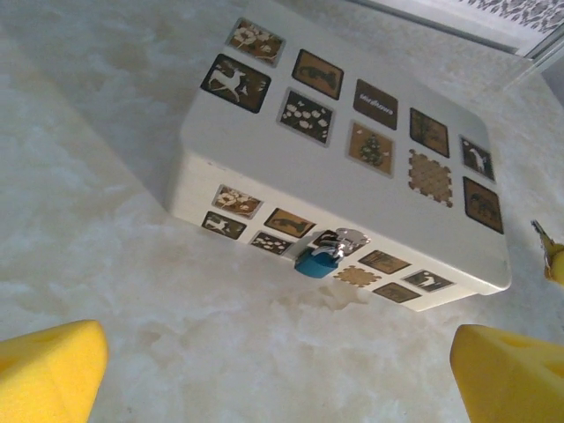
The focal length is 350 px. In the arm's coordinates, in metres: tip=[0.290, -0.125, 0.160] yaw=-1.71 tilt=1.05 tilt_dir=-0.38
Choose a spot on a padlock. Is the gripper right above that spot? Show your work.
Padlock: pixel (315, 258)
Spot straight below the gripper: (181, 385)
Offset right in the image ≈ 0.079 m
Offset up in the image ≈ 0.085 m
Image right, in the arm's axes = (cos(yaw), sin(yaw)) = (cos(-1.71), sin(-1.71)) = (-0.139, -0.990)
Image up, in the arm's axes = (-sin(yaw), cos(yaw)) = (0.990, -0.139)
Move = offset right · image right + offset up · image up = 0.079 · (-0.139, -0.990) + 0.085 · (0.990, -0.139) = (0.073, -0.090) m
Target = tip + move = (0.290, -0.125) + (0.073, -0.090) = (0.363, -0.215) m
Length of the move = √(0.073² + (-0.090)²) = 0.116 m
Lined up (within 0.02 m)? 0.116 ≥ 0.02, so no
